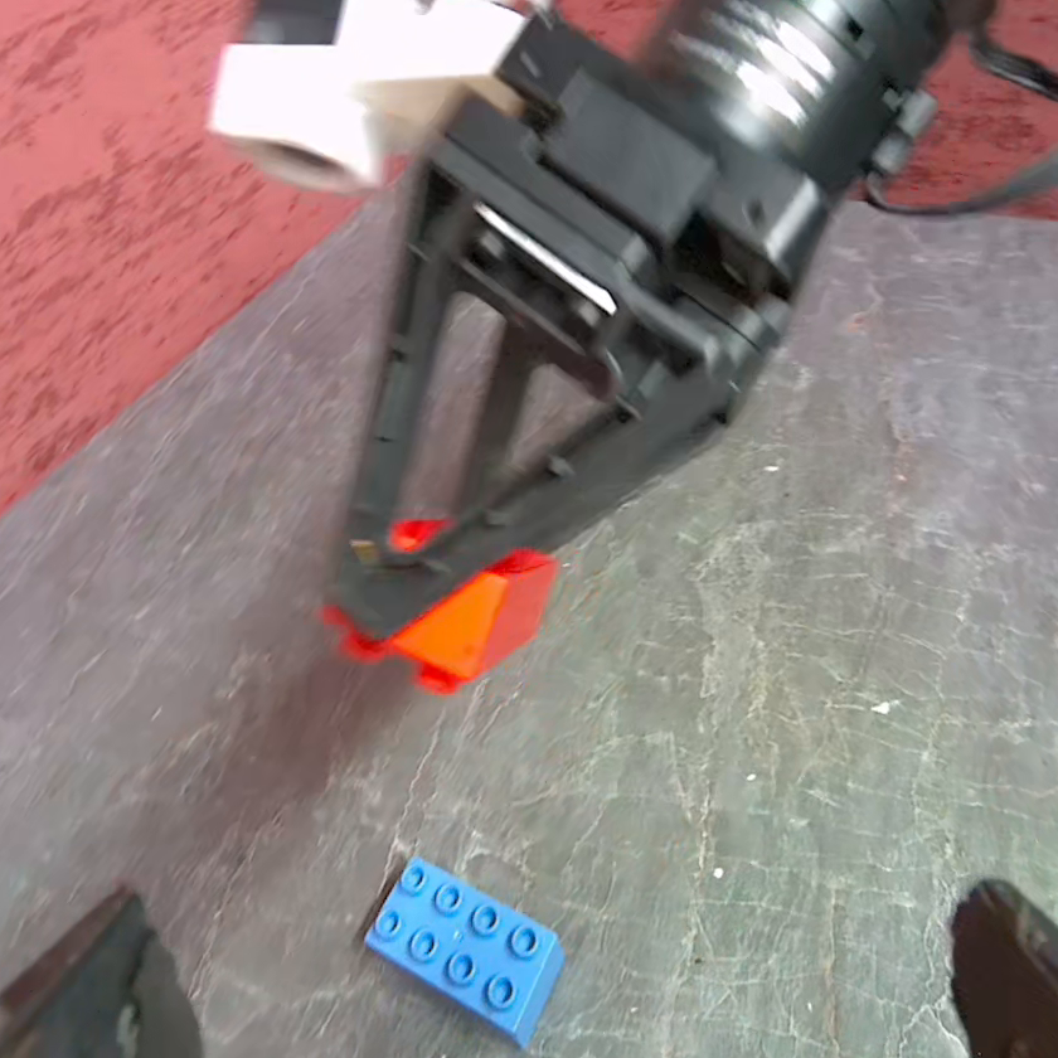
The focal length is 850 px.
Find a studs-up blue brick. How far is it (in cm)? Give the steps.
Pixel: (485, 954)
Endpoints: (387, 902), (549, 996)
Apparent size = sqrt((549 - 387)^2 + (996 - 902)^2) = 187 px
True size: about 6.6 cm
Distance from the camera = focal length * true size / apparent size = 850 * 6.6 / 187 = 30.0 cm
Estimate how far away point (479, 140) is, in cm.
14.2
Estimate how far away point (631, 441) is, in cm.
13.9
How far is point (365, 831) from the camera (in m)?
0.352
